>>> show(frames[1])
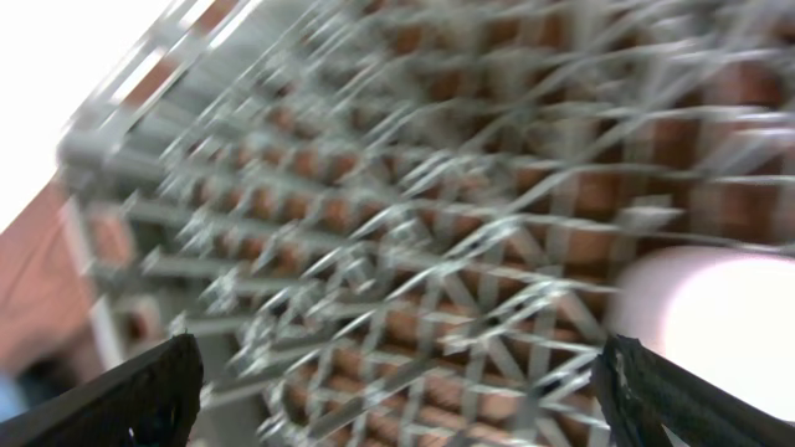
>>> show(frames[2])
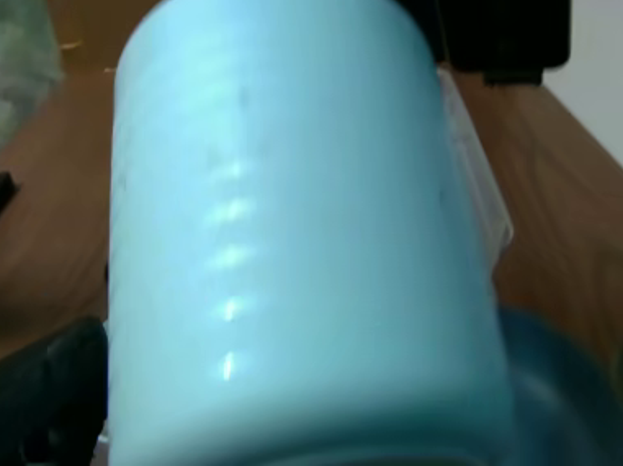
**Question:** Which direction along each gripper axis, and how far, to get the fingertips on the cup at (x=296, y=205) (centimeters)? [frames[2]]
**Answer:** Left by 0.9cm, up by 3.2cm, forward by 0.0cm.

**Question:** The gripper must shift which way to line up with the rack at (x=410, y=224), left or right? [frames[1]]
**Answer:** Right.

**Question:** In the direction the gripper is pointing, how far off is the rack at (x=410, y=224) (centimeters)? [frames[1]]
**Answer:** 19.9cm.

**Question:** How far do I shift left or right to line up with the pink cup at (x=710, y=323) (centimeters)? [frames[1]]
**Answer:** Right by 13.4cm.

